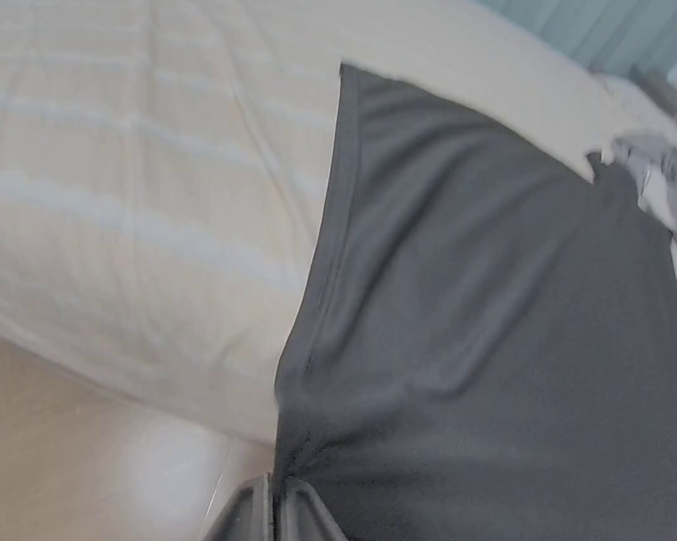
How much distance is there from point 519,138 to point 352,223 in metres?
0.307

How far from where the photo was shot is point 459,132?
13.01 inches

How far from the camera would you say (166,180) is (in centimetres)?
18.9

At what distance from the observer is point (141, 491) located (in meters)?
0.390

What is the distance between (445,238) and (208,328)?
0.569 feet

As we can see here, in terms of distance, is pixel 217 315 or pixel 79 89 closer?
pixel 217 315

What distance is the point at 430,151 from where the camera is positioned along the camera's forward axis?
28.8cm

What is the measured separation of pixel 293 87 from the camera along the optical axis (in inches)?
11.25

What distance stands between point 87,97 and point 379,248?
255 millimetres

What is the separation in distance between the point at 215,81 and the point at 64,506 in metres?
0.627

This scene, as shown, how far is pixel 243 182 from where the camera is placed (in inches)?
8.24

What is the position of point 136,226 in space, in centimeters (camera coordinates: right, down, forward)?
(-11.6, -2.9, 17.1)

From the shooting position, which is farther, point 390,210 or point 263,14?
point 263,14

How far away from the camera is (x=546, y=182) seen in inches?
14.04

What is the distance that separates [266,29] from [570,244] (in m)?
0.397

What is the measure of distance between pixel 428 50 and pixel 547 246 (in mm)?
347

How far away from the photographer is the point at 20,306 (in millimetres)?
204

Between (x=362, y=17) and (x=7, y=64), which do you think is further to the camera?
(x=362, y=17)

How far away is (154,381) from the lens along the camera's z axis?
26.0 centimetres

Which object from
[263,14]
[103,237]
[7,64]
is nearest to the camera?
[103,237]

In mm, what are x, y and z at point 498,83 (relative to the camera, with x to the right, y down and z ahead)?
(263, -301, 491)

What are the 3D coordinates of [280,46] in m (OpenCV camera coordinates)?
(-0.053, -0.244, 0.323)

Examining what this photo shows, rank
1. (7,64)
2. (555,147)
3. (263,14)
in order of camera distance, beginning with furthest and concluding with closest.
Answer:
(555,147) → (263,14) → (7,64)
